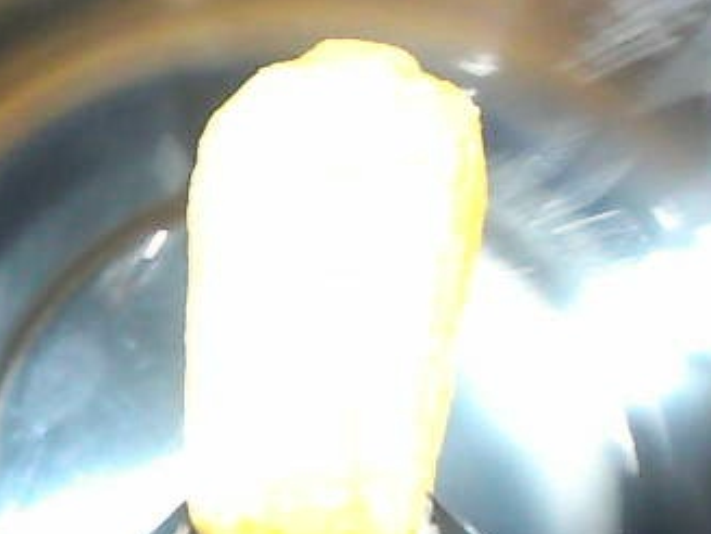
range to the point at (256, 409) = 10 cm
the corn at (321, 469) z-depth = 10 cm
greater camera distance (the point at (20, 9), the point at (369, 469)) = the point at (20, 9)
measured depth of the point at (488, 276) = 22 cm
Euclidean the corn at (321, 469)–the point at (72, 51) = 11 cm
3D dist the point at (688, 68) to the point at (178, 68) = 9 cm
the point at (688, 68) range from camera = 18 cm
